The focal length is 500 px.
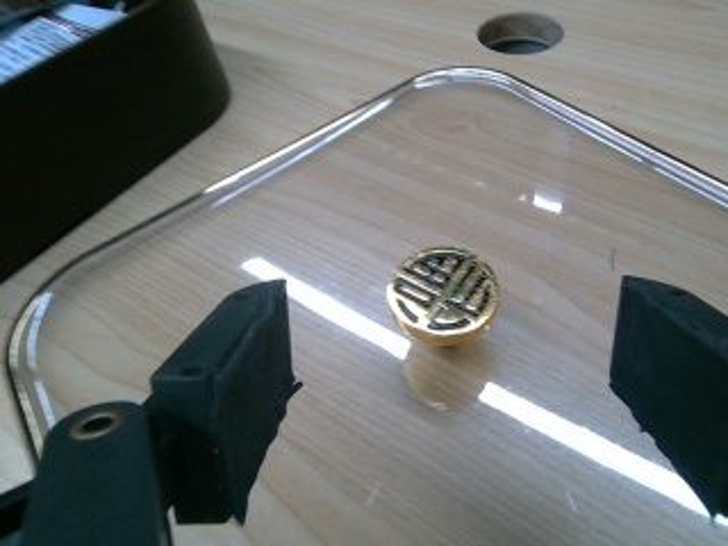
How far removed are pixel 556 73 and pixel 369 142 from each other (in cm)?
10.8

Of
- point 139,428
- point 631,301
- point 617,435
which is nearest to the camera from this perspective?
point 139,428

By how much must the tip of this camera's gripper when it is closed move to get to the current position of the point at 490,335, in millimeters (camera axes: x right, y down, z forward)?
(25, 13, 56)

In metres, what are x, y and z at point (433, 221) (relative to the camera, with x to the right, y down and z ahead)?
(0.029, -0.021, 0.204)

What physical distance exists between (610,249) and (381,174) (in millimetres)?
104

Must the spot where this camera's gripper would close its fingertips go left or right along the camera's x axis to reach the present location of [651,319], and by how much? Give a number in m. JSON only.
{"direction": "right", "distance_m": 0.031}

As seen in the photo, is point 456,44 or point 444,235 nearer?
point 444,235

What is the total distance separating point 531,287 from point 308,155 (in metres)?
0.126

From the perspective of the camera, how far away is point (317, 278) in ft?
0.640

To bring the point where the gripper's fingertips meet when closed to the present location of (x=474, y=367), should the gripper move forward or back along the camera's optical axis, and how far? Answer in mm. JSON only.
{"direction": "forward", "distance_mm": 50}

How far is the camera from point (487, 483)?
0.454ft

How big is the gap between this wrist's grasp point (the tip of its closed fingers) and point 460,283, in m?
0.040

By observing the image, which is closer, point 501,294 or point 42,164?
point 501,294

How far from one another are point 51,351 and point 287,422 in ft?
0.327

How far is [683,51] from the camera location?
9.81 inches

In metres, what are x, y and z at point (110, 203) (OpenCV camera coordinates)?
(-0.118, -0.033, 0.243)

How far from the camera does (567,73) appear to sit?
252 mm

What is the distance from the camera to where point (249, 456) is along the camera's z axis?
0.078 m

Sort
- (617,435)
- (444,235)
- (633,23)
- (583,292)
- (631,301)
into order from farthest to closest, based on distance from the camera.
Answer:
(633,23), (444,235), (583,292), (617,435), (631,301)

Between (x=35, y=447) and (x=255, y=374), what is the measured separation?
5.26 inches

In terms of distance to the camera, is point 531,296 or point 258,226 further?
point 258,226

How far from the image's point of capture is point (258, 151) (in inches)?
9.89

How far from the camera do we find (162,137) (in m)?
0.250

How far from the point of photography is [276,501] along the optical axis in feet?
0.479

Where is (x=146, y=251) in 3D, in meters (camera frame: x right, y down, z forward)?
(-0.092, -0.009, 0.219)

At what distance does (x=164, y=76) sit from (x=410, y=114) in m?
0.117

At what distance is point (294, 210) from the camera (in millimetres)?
221
